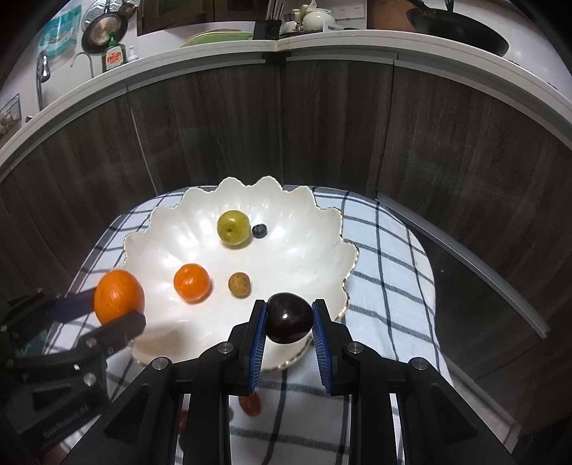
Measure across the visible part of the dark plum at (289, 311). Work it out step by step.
Actual size ≈ 2.8 cm
Edge pixels: (288, 344), (290, 292)
Apparent size = √((290 − 288)² + (344 − 292)²) = 52 px
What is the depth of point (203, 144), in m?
0.547
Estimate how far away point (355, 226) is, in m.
0.335
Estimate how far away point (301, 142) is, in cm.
63.3
